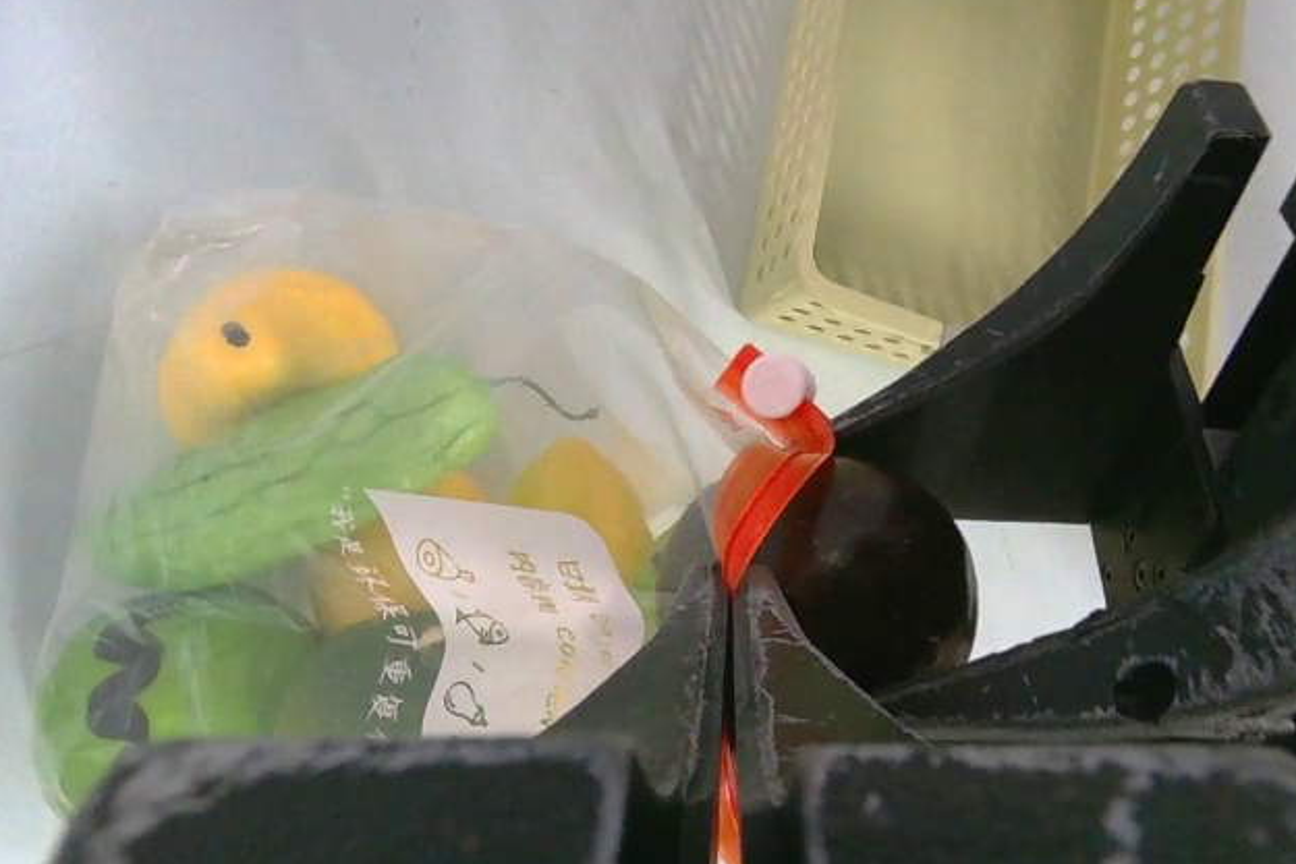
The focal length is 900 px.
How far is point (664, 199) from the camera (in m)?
0.40
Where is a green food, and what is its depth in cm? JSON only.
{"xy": [241, 506], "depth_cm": 25.9}
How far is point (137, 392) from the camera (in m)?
0.30
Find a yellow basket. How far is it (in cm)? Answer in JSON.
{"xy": [979, 81], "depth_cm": 46.8}
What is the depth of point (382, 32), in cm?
35.7
